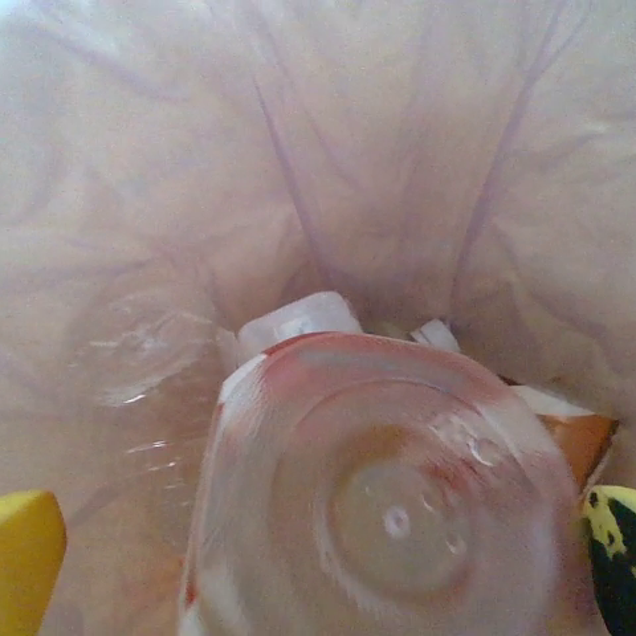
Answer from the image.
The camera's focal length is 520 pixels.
<question>To center the pink liner @ x=358, y=159 on the gripper's axis, what sideways and vertical motion is required? A rough figure will do.</question>
<answer>1 centimeter right, 4 centimeters up</answer>
<question>Would the gripper still be short of the pink liner @ x=358, y=159 after advancing 7 centimeters in the direction it points?</question>
<answer>Yes</answer>
